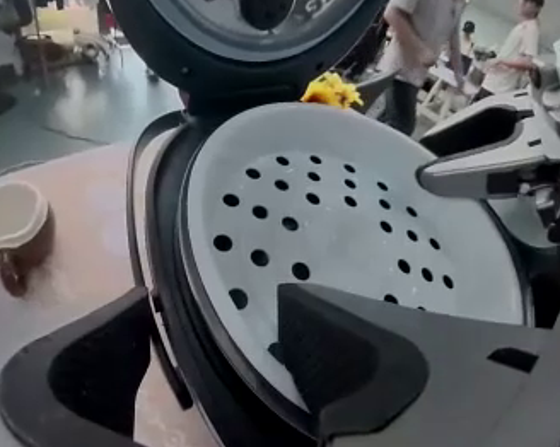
Can you tell how far the brown mug at column 9, row 227 is from the camera?

From the lens, the brown mug at column 9, row 227 is about 18.3 centimetres away.

So how far is the point at column 41, row 229 from the point at column 195, row 69?

The real-world distance between the point at column 41, row 229 and the point at column 195, row 69 is approximately 23.5 centimetres.

Guess how far the point at column 306, row 79 is from the lens.

From the lens, the point at column 306, row 79 is about 15.3 centimetres away.

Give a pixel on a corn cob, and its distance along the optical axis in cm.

I don't see the corn cob anywhere in the frame.

